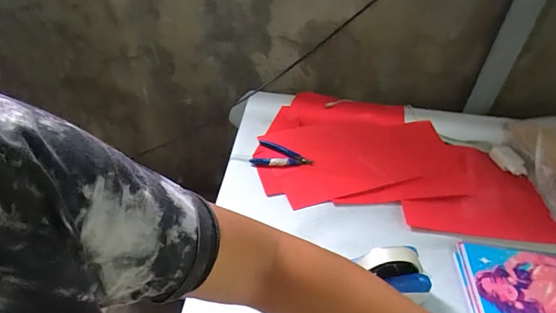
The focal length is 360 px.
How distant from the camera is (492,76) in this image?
2.987 ft

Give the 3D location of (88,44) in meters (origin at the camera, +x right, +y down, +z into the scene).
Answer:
(-0.543, -0.320, 1.035)

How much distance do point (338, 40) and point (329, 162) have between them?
330 mm

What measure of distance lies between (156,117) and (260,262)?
956mm

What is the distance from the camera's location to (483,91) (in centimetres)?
93.6

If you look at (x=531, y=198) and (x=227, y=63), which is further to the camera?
(x=227, y=63)

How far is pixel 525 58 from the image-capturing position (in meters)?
0.867

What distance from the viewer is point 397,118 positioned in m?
0.838

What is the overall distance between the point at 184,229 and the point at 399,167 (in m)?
0.567

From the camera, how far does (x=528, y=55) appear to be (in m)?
0.858

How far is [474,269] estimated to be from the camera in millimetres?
553

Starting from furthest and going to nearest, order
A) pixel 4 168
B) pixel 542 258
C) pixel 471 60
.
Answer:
1. pixel 471 60
2. pixel 542 258
3. pixel 4 168

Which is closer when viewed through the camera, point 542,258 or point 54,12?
point 542,258

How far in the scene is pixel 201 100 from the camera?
1.071 m

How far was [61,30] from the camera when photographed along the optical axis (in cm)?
101.1

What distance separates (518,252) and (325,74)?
0.621m

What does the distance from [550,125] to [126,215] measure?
77.9cm

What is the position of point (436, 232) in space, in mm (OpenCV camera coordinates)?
(267, 128, 609)

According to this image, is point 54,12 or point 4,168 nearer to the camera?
point 4,168

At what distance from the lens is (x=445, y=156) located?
74.8cm

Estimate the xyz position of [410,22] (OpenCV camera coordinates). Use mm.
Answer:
(313, -316, 853)

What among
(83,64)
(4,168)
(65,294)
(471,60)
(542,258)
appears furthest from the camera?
(83,64)

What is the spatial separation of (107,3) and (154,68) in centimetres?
19.7
